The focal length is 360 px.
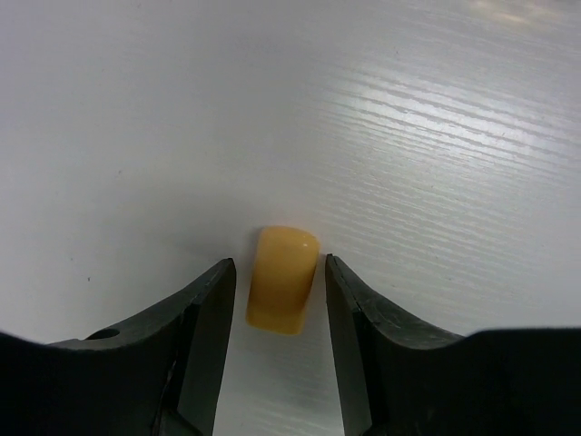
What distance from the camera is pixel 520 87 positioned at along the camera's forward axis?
0.457 ft

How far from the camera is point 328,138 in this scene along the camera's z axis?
0.478 ft

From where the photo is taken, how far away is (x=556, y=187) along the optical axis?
0.468 ft

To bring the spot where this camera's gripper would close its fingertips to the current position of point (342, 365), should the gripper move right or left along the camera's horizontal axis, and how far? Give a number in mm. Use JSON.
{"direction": "right", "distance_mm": 20}

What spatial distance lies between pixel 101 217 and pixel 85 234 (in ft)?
0.035

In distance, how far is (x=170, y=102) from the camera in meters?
0.147

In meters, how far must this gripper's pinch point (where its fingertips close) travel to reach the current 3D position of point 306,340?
0.035

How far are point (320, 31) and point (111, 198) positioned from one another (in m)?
0.111

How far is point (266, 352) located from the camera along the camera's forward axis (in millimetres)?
158

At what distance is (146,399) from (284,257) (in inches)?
3.38

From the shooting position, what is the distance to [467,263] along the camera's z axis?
14.8 centimetres

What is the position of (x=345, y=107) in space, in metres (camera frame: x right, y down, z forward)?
(0.021, -0.045, 0.144)

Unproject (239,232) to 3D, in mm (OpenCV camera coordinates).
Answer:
(-23, 5, 152)

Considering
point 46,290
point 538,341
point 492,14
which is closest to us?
point 538,341

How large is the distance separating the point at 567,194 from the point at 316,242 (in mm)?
103

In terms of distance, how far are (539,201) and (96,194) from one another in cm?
18.5

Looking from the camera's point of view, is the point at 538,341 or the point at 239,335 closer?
the point at 538,341

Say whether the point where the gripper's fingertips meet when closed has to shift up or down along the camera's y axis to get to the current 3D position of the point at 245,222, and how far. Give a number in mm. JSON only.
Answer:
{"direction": "up", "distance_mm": 19}

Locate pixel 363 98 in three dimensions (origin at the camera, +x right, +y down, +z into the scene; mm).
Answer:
(28, -49, 143)

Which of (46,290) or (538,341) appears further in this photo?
(46,290)

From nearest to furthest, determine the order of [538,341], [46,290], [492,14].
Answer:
[538,341]
[492,14]
[46,290]

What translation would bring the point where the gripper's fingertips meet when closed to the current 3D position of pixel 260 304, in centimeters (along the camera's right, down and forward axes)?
(-0.8, 1.5, -0.2)

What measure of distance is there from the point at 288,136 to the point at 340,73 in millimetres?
33

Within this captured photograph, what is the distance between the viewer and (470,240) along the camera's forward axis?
0.147m

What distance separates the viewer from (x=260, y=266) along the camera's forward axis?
0.146 metres

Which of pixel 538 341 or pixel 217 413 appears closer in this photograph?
pixel 538 341

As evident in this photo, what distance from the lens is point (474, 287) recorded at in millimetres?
149
